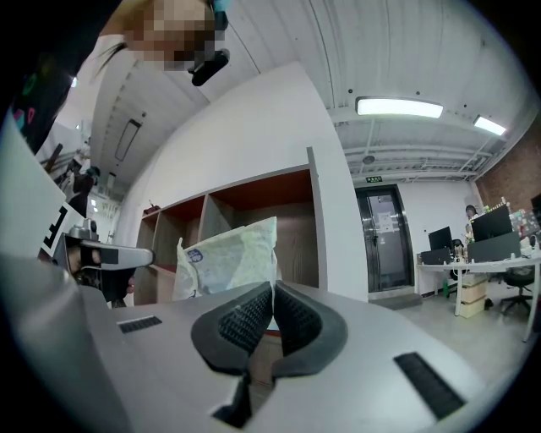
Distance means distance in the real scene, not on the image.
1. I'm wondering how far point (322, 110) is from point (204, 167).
643 mm.
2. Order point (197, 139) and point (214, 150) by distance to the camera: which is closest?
Point (214, 150).
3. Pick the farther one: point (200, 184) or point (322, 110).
Point (200, 184).
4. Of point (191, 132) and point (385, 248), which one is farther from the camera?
Point (385, 248).
